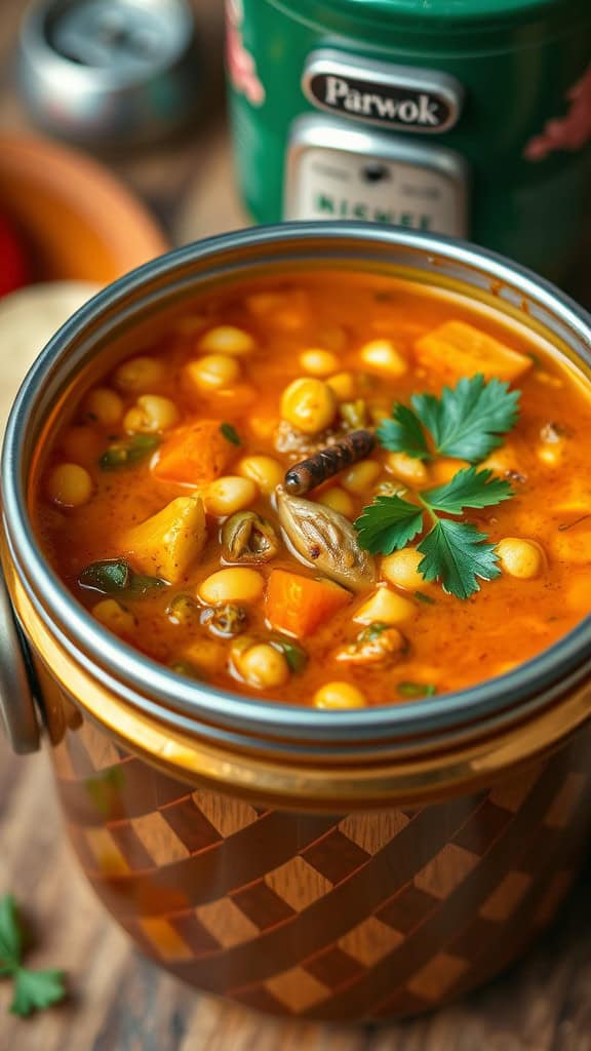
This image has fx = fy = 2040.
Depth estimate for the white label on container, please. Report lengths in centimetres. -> That's 45.0 cm.
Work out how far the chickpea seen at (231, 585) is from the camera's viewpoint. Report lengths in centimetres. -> Estimated at 35.2 cm.
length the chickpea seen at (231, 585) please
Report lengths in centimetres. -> Around 1.1 cm long.
